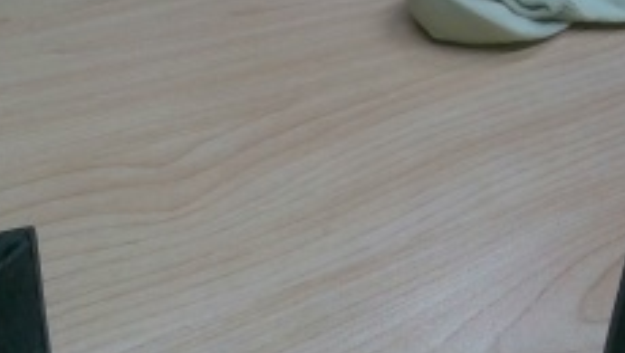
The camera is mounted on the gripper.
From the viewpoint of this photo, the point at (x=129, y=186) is 20.5 cm away.
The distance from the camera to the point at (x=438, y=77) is 26.5 cm.
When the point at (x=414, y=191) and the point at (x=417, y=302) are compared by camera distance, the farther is the point at (x=414, y=191).
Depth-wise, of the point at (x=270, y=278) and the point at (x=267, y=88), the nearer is the point at (x=270, y=278).
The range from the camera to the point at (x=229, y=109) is 24.4 cm.
